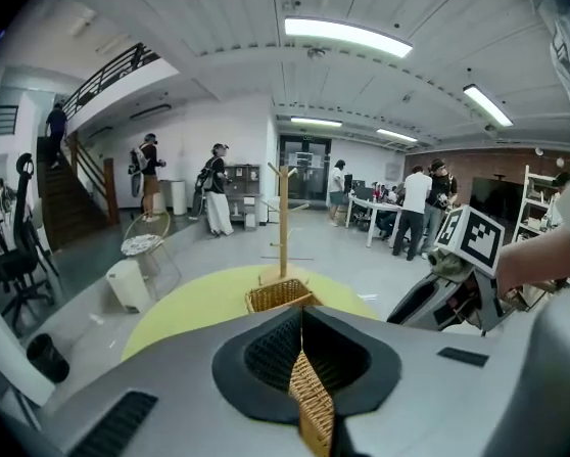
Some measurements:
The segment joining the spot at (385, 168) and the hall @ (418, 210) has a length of 399 cm.
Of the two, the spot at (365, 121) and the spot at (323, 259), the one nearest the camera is the spot at (323, 259).
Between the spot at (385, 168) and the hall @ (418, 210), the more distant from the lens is the spot at (385, 168).
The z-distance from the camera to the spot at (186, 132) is 284 cm.
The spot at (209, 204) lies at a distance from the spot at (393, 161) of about 603 cm.
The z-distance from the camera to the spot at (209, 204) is 255 cm.
